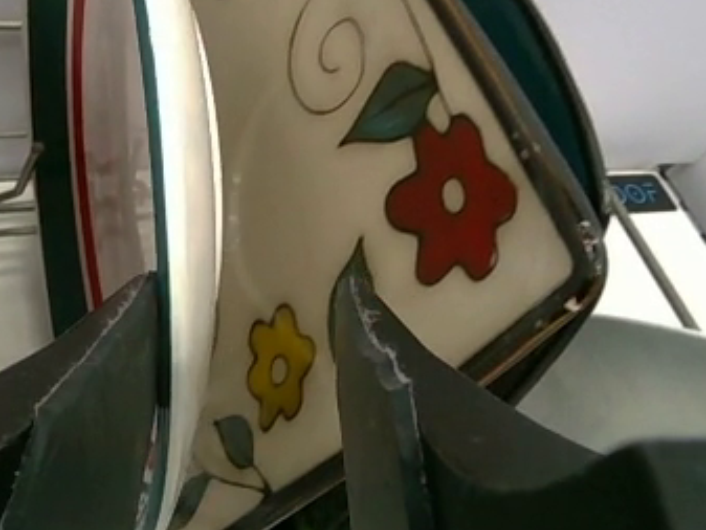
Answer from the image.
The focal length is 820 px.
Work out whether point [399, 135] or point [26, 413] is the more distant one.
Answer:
point [399, 135]
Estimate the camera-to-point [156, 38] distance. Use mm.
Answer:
144 mm
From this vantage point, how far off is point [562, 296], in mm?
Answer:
160 mm
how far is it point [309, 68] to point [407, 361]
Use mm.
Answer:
142 mm
